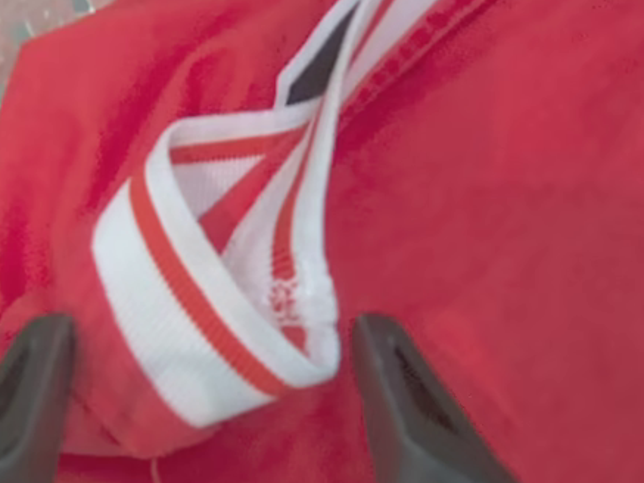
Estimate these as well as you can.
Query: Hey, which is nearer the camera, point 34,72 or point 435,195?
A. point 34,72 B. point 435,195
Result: B.
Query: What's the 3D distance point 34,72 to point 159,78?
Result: 0.028m
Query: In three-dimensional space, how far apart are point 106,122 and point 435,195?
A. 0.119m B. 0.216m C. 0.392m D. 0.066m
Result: D.
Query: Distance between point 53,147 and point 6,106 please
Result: 0.016m
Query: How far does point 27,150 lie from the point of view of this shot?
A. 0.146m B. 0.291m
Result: A.
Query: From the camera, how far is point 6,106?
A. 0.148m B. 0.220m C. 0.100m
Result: A.
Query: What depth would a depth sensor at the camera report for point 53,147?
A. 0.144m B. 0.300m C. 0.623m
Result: A.
